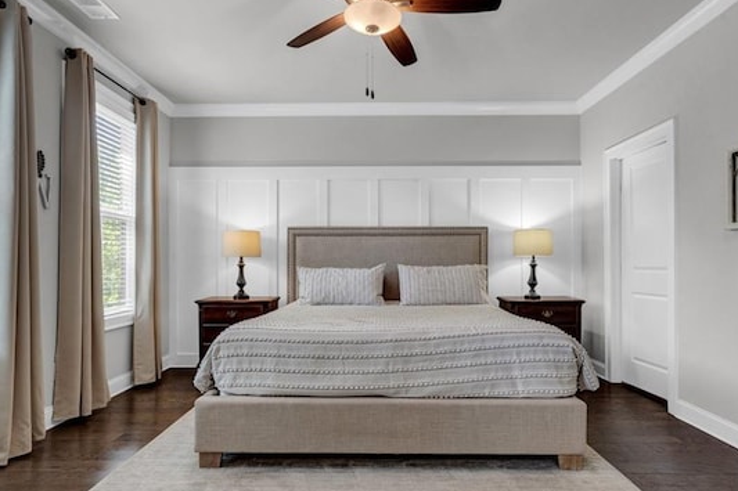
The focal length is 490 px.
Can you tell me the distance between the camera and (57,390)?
3176mm

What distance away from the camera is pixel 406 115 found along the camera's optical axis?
194 inches

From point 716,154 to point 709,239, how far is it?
52 centimetres

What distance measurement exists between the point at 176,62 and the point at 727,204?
3.95 metres

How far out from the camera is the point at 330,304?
13.3 feet

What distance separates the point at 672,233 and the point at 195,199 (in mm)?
4179

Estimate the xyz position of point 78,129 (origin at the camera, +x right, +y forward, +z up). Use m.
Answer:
(-1.96, 3.38, 0.78)

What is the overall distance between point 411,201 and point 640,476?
3.11 m

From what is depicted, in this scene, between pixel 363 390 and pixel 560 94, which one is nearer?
pixel 363 390

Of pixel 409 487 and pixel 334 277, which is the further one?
pixel 334 277

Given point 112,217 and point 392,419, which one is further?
point 112,217

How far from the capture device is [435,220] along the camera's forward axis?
488cm

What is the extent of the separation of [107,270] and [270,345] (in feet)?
7.21

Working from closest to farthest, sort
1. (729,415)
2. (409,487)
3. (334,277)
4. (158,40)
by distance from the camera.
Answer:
(409,487) → (729,415) → (158,40) → (334,277)

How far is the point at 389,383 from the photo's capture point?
2463 mm

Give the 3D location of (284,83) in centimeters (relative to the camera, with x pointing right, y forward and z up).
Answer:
(-74, 438, 141)

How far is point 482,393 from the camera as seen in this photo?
8.03 ft

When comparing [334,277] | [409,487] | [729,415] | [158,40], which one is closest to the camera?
[409,487]

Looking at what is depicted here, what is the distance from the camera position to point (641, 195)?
4.04 m

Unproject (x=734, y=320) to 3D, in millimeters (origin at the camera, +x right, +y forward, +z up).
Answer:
(2109, 2790, -432)

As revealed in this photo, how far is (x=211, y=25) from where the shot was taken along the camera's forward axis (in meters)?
3.32

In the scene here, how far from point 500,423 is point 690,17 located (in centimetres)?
284

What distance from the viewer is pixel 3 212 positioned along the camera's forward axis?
263 cm
